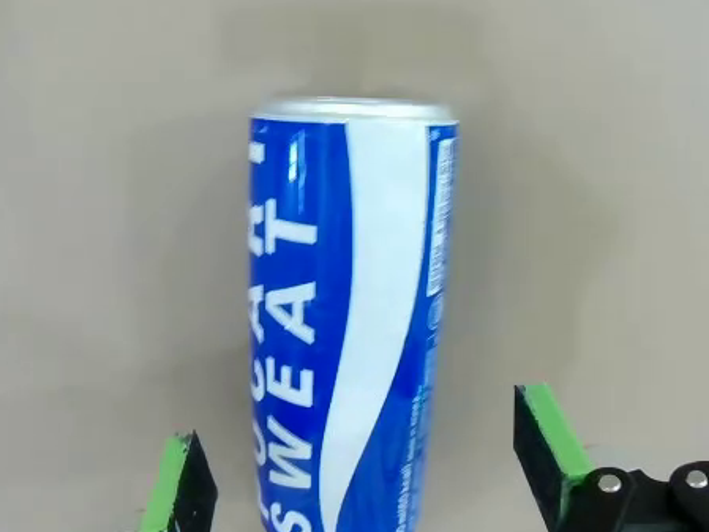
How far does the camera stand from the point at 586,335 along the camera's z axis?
20.4 centimetres

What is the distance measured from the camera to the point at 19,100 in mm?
158

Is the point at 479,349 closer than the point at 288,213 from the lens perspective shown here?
No

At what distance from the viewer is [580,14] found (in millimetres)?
169

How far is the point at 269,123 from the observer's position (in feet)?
0.40

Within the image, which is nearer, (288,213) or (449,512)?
(288,213)

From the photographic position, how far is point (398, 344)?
5.36 inches

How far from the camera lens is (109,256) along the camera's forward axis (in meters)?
0.18

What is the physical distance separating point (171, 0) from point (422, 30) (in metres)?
0.08

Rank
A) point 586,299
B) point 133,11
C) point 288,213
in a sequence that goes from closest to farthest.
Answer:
point 288,213, point 133,11, point 586,299

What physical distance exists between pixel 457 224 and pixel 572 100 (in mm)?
58

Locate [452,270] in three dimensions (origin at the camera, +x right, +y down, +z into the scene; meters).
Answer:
(0.033, 0.002, 0.190)

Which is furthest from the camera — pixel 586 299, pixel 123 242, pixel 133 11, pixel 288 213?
pixel 586 299

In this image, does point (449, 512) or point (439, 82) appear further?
point (449, 512)

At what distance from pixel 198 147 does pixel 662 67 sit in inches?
6.44

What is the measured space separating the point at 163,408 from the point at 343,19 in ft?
0.48

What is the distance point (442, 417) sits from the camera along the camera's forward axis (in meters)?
0.21

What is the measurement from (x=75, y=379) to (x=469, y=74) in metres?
0.17

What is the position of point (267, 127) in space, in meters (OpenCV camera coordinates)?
(-0.019, -0.031, 0.124)

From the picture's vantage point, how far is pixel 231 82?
0.540 feet

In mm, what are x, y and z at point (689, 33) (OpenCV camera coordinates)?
(124, -86, 174)

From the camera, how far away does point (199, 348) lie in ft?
0.62

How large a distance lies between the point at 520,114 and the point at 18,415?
214mm
